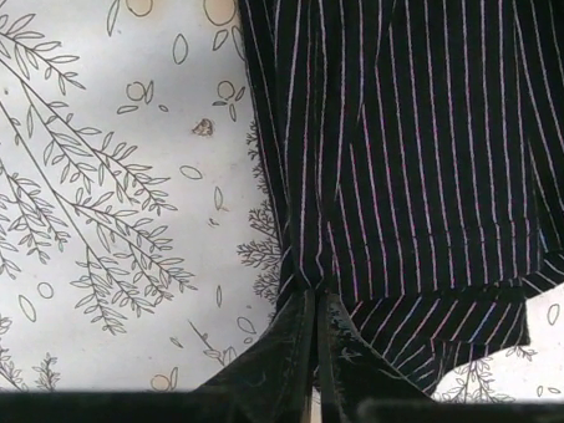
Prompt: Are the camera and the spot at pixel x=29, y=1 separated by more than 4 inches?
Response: yep

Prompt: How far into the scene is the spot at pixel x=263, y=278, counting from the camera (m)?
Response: 0.191

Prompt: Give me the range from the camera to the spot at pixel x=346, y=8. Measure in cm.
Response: 15.9

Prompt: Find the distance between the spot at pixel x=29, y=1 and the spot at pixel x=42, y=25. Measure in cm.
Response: 0.7

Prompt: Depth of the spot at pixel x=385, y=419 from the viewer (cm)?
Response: 3.2

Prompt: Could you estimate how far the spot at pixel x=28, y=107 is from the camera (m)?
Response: 0.179

